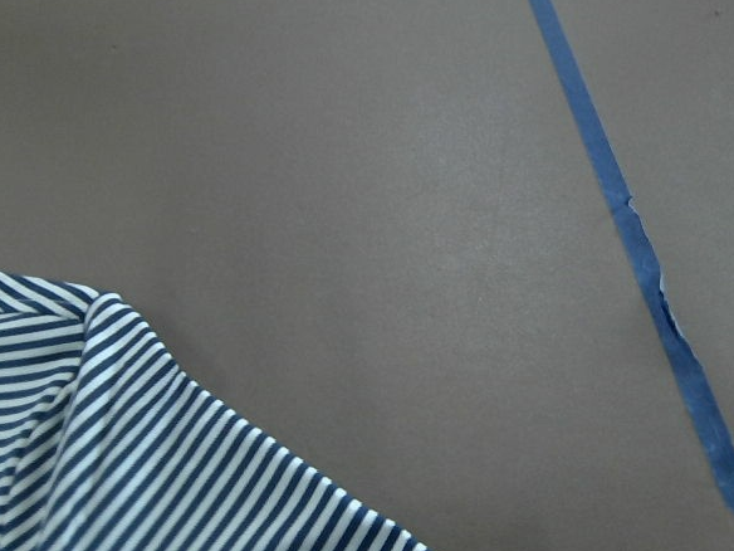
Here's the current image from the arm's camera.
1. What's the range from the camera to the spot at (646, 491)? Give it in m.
Somewhere near 0.184 m.
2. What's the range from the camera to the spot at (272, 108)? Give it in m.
Somewhere near 0.276 m.
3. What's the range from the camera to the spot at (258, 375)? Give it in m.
Somewhere near 0.217 m.
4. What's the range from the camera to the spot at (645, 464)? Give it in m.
Somewhere near 0.187 m.
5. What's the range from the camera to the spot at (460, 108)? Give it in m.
Somewhere near 0.262 m.
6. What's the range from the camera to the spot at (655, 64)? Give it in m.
Somewhere near 0.260 m.
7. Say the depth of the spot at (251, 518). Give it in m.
About 0.189 m.
